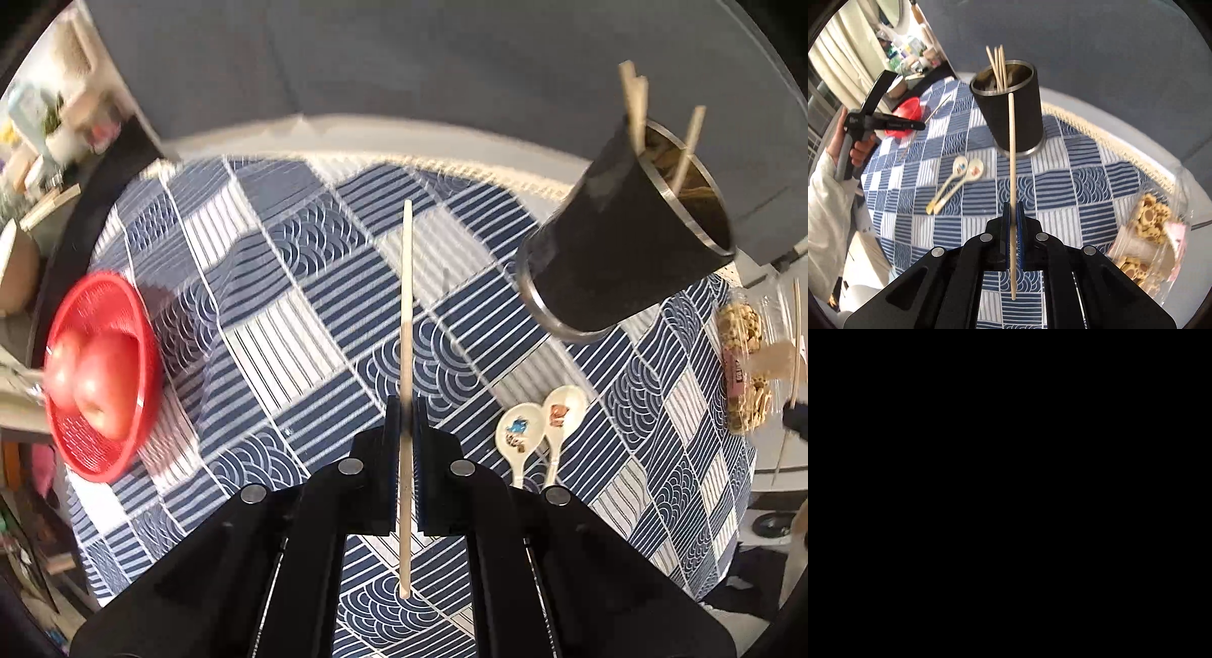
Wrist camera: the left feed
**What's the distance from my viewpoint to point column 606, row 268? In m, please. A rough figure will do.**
0.15

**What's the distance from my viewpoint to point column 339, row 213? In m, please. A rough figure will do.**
0.24

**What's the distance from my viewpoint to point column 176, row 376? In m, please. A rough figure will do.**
0.20

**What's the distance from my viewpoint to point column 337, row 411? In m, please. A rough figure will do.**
0.20

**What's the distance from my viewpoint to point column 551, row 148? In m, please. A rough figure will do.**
0.29

